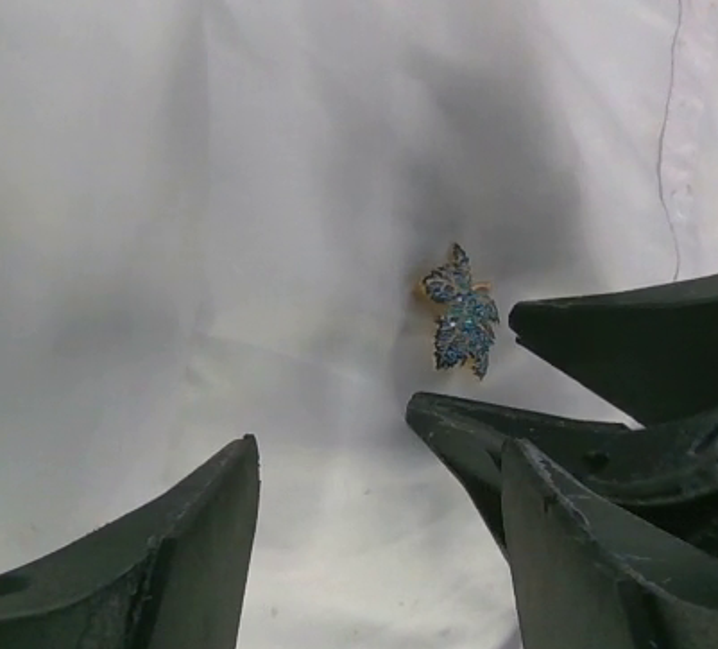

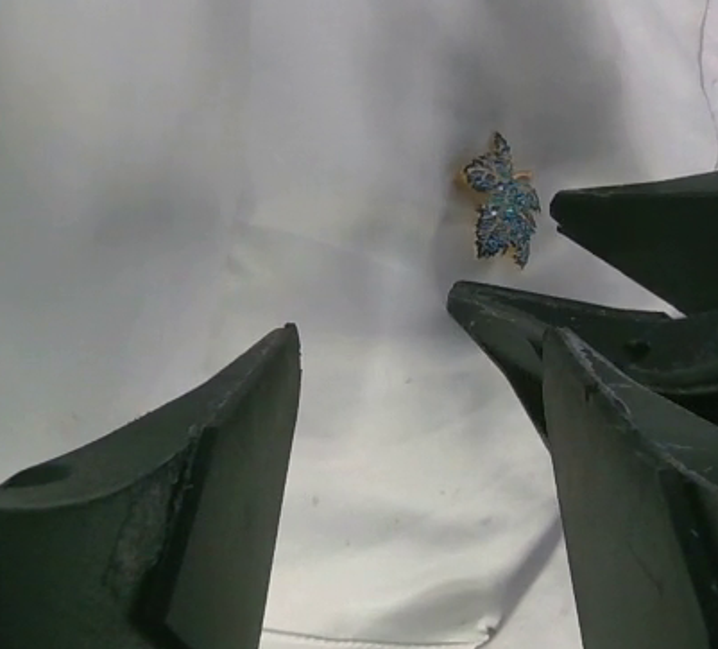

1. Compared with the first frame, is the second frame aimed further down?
yes
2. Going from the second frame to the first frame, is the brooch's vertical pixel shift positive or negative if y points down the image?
positive
